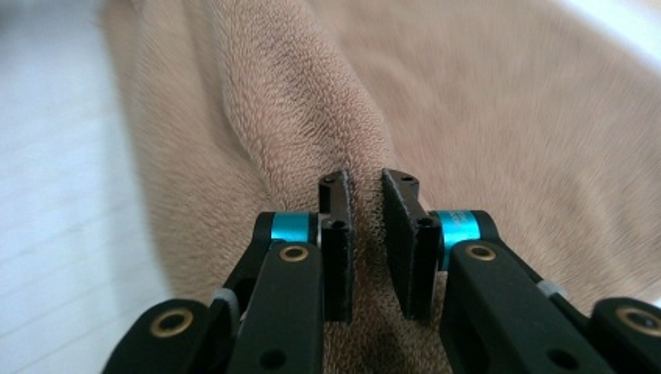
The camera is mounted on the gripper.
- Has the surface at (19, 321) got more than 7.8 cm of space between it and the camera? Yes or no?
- Yes.
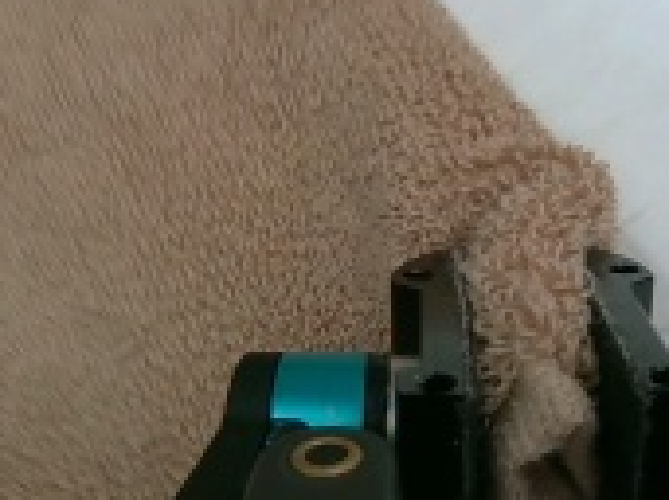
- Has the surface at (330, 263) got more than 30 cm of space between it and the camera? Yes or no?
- No.
